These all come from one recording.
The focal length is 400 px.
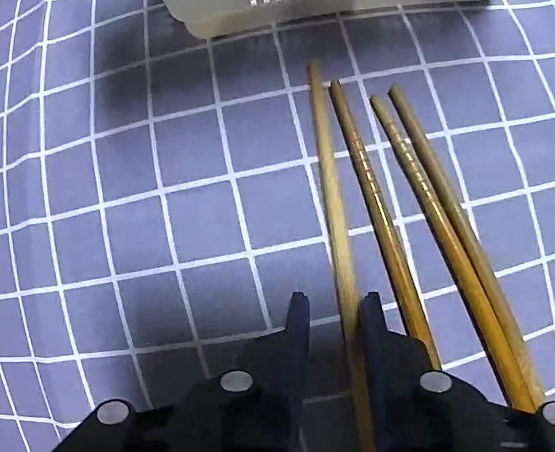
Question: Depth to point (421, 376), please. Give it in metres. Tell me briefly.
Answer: Close to 0.079 meters.

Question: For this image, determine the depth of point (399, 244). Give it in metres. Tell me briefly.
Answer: Its depth is about 0.133 meters.

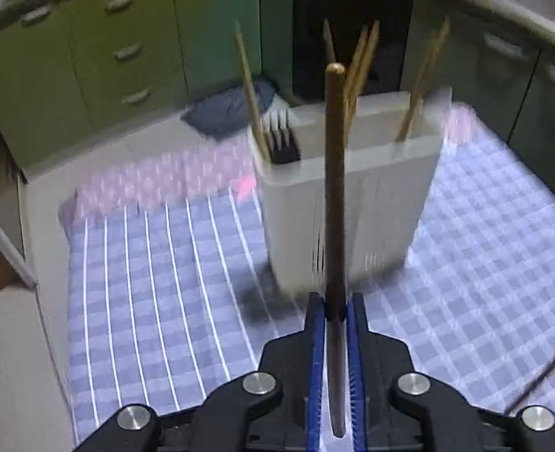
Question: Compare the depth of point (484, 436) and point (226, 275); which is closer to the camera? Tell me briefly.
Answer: Point (484, 436), I think.

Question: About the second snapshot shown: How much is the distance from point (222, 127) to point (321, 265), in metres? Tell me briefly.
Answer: roughly 1.552 meters

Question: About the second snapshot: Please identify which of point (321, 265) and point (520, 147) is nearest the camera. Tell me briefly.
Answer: That's point (321, 265).

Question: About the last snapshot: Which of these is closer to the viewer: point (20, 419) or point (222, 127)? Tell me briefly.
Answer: Point (20, 419) is in front.

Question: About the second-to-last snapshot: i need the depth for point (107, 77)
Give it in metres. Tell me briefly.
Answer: Roughly 0.150 meters.

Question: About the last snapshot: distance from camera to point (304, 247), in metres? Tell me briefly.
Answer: Close to 0.329 meters.

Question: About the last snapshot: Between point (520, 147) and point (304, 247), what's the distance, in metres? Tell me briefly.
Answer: 0.824 meters

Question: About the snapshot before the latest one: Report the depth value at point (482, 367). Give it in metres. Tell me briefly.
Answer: 0.128 meters, roughly.

